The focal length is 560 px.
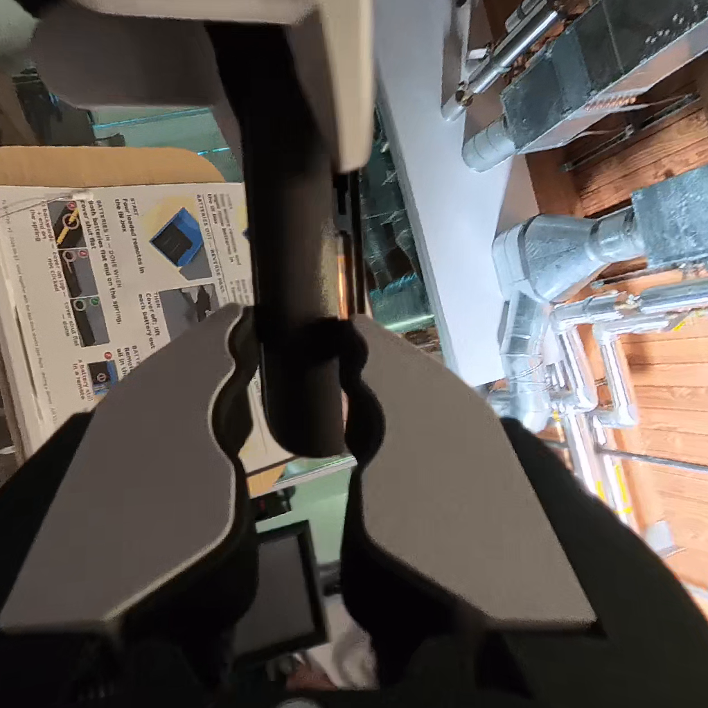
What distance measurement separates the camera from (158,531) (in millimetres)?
72

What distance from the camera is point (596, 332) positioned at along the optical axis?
2.980 meters

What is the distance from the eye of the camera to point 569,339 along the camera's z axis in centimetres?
290.2

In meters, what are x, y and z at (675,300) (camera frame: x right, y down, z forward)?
(1.206, -0.202, 2.220)

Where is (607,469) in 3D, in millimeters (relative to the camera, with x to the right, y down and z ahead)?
(1358, 625, 3155)

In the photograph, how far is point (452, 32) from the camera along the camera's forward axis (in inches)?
127.24

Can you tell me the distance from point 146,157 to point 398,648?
1.728ft

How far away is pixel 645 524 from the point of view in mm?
3505

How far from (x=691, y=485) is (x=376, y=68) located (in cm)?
287.9

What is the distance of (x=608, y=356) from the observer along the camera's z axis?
2.973m

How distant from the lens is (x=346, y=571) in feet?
0.262

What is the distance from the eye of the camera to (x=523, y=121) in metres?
2.671

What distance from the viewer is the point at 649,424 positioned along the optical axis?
3.411m

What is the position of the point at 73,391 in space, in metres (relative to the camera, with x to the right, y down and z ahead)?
(-0.229, 0.031, 0.436)
